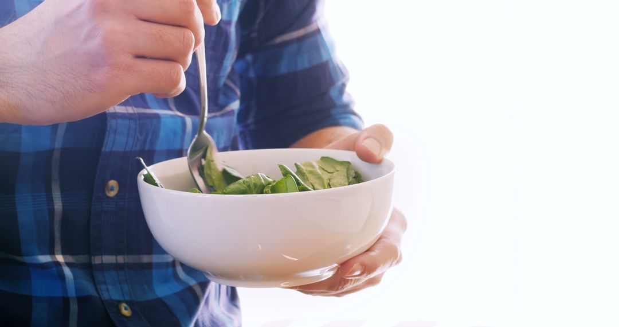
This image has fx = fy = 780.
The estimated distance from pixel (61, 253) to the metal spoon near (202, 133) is 0.154 metres.
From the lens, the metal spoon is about 0.549 metres away.
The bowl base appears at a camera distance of 0.477 metres.
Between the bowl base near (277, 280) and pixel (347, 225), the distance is 0.056 metres.
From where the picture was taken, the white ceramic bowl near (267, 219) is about 0.447 metres away.
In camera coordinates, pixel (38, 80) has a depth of 0.460 metres.
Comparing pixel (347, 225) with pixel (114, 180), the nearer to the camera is pixel (347, 225).
